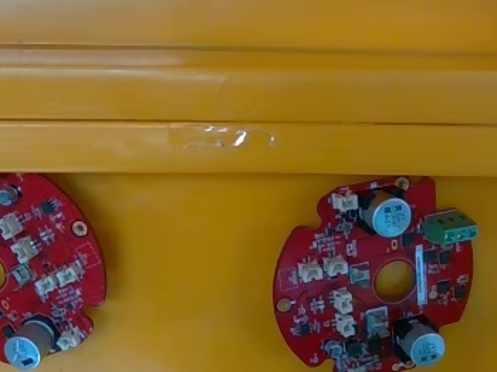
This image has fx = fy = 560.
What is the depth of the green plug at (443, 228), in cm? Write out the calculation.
Physical span ~ 2.2 cm
Opposite edges: (420, 233), (475, 223)
Span in pixels = sqrt((475 - 420)**2 + (233 - 223)**2) = 56 px
Depth = focal length * physical span / span in pixels = 560 * 2.2 / 56 = 22.0 cm
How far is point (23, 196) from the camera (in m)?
0.220
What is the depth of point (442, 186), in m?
0.235
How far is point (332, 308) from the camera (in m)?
0.239
